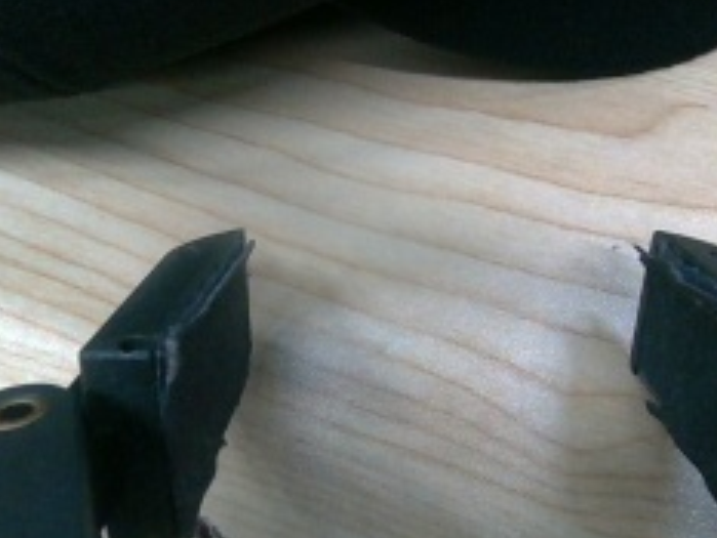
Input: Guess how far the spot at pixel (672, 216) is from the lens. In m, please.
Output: 0.122 m
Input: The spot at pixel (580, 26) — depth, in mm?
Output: 134 mm
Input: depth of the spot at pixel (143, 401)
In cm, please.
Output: 6.7 cm
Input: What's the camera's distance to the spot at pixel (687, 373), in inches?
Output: 3.1 in
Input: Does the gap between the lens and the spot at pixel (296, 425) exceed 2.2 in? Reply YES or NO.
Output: YES
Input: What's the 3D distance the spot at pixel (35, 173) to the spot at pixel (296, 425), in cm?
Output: 7.2 cm
